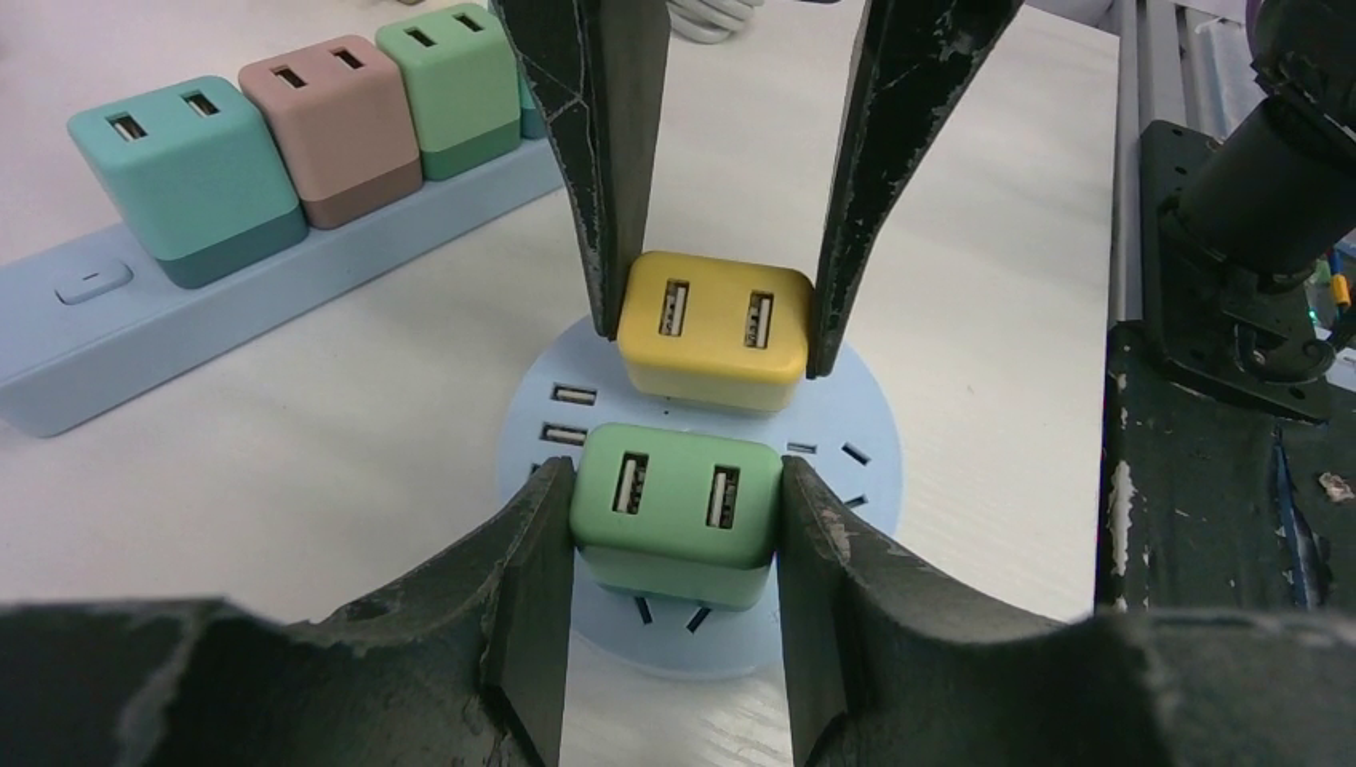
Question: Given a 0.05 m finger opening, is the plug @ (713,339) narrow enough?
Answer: yes

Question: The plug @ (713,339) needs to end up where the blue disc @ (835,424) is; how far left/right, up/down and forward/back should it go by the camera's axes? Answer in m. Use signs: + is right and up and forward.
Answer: (0.035, -0.020, 0.051)

